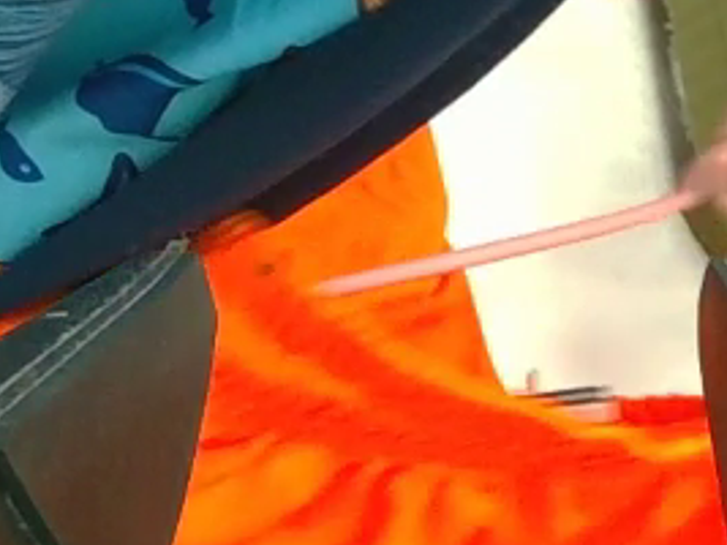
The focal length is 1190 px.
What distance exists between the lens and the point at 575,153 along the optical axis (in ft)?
1.895

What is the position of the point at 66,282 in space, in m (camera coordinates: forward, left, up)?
(0.261, 0.062, -0.001)

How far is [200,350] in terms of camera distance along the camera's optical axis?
149 millimetres

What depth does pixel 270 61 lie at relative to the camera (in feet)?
0.721

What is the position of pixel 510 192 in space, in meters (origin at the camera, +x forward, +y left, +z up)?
(0.545, -0.069, 0.038)

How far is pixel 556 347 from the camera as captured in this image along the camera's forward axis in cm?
53.2

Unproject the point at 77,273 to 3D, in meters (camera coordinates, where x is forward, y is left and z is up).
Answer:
(0.258, 0.059, 0.000)

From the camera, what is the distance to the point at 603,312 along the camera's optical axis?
1.825 ft

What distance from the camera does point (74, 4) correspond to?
16.4 cm

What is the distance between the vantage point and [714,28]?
591 millimetres

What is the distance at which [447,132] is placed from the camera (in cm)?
53.4

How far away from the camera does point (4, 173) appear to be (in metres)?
0.257
